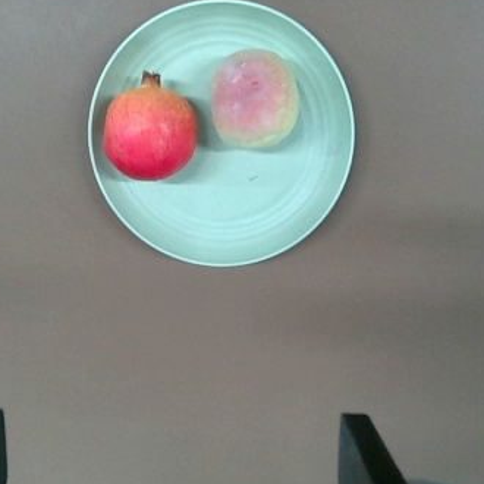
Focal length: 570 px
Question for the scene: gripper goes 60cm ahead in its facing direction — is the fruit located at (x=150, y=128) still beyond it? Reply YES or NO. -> NO
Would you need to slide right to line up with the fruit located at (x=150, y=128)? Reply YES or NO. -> NO
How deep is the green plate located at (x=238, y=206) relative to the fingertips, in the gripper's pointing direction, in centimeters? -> 35.4
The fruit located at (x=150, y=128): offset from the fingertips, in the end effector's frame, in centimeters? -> left 3.5, up 9.7, forward 27.7
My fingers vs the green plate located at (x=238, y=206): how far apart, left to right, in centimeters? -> right 3.5
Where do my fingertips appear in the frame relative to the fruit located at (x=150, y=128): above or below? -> below
